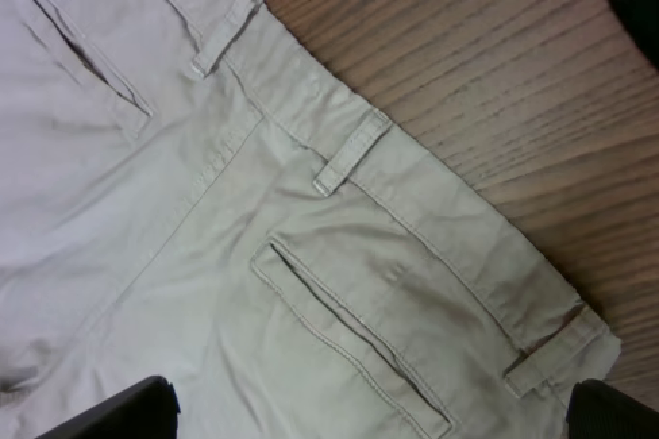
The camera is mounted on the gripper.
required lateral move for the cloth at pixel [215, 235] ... left
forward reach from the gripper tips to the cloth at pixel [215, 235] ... 7.0 in
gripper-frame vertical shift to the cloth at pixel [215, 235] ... 1.6 in down
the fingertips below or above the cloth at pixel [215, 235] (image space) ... below
